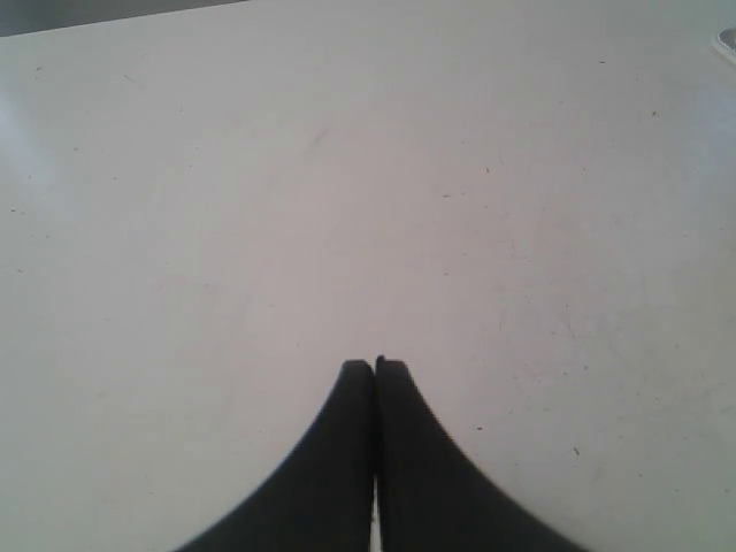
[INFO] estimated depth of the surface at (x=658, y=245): 31.0 cm.
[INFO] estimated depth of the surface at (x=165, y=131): 44.6 cm.
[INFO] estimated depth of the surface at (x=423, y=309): 28.8 cm.
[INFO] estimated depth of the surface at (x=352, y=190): 37.1 cm.
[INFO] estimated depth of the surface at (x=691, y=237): 31.3 cm.
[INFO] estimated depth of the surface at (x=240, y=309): 29.8 cm.
